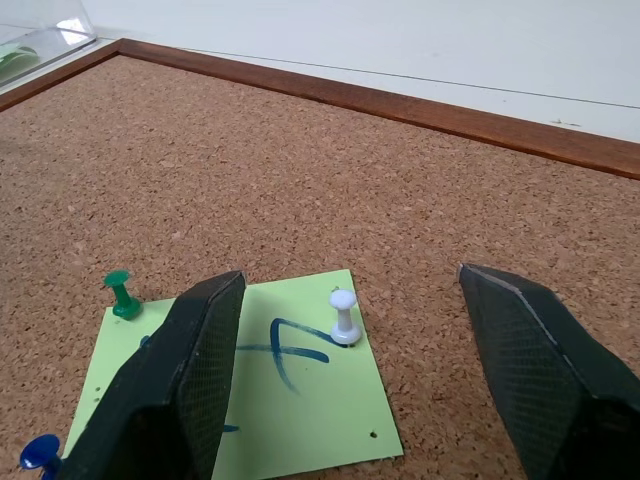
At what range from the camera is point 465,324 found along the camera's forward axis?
0.332ft

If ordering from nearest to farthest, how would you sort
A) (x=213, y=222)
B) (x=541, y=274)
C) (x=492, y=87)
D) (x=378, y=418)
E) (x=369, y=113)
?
1. (x=378, y=418)
2. (x=541, y=274)
3. (x=213, y=222)
4. (x=369, y=113)
5. (x=492, y=87)

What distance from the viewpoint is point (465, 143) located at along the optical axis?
153 mm

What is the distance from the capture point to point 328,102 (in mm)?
187

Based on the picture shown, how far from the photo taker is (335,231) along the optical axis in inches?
5.08

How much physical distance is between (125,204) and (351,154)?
0.296 feet

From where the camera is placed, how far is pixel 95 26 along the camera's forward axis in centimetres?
36.6

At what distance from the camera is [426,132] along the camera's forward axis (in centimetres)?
16.1

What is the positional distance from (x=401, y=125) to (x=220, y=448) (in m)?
0.137

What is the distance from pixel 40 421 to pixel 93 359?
1.8cm

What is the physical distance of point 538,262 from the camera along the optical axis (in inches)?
4.38

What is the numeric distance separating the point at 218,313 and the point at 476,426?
6.1 centimetres

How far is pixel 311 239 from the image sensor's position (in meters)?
0.128

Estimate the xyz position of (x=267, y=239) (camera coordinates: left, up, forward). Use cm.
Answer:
(1.6, 0.0, 13.0)

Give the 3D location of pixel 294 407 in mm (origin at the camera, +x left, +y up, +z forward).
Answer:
(5, -39, 92)

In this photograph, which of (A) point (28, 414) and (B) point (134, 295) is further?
(B) point (134, 295)

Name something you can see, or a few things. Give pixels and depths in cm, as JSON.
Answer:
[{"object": "white pushpin", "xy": [343, 315], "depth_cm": 9.6}, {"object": "blue pushpin", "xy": [40, 451], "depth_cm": 7.9}, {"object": "green pushpin", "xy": [122, 294], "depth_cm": 11.1}]

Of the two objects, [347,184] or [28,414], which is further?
[347,184]
